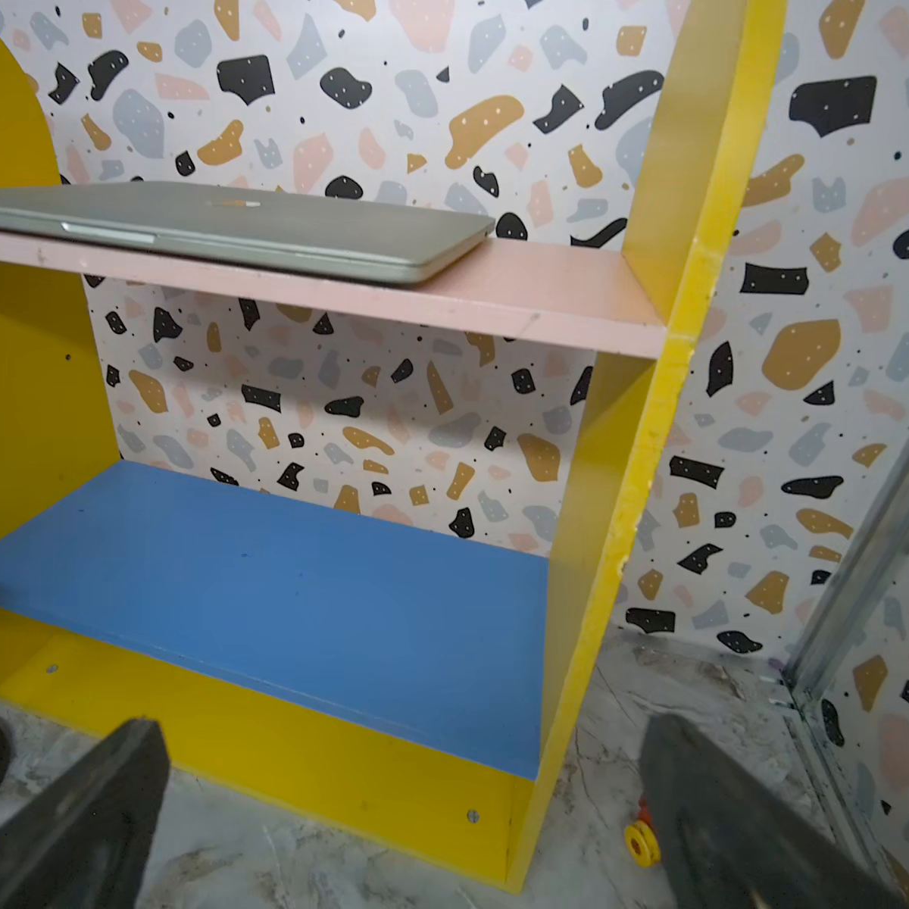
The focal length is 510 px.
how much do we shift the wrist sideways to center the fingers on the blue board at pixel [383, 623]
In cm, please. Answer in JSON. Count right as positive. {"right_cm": -2.1}
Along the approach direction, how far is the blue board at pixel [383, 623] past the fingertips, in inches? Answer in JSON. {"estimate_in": 9.7}
